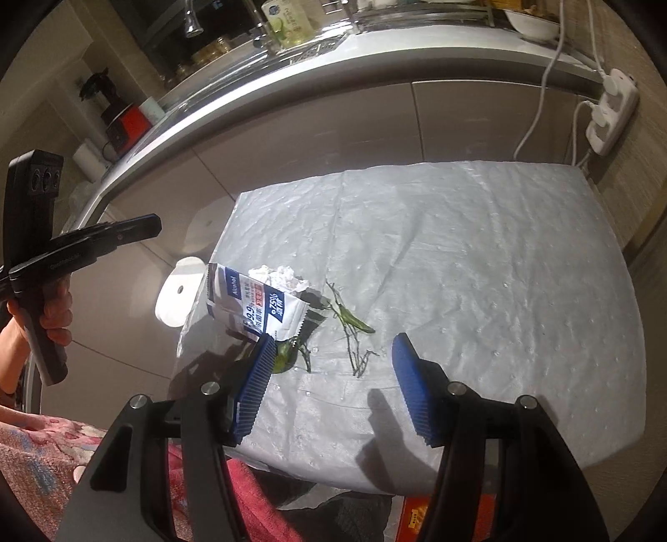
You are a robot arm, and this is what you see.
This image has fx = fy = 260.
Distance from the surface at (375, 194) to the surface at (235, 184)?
They're about 366 mm apart.
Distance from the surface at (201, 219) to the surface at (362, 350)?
They're about 645 mm apart.
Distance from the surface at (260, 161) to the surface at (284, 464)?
They're about 500 mm apart.
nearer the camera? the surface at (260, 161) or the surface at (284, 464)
The surface at (284, 464) is nearer the lens.
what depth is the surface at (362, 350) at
227 mm.
